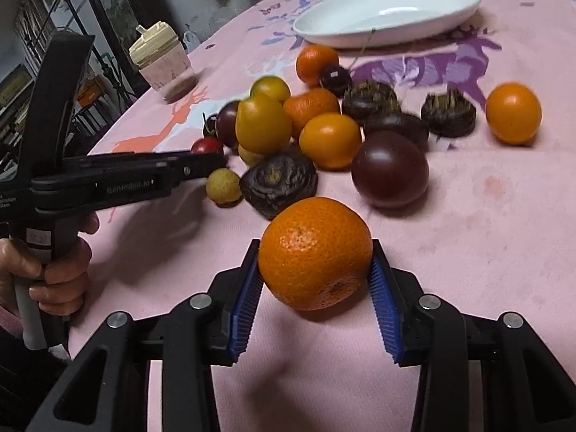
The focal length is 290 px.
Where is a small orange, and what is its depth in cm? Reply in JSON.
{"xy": [315, 249], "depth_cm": 9.3}
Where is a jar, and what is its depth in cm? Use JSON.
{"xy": [161, 60], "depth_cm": 36.3}
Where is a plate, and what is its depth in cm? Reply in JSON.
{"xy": [402, 11], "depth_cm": 35.3}
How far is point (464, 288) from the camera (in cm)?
10.4
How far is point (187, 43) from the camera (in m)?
1.249
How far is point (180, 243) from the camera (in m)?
0.183
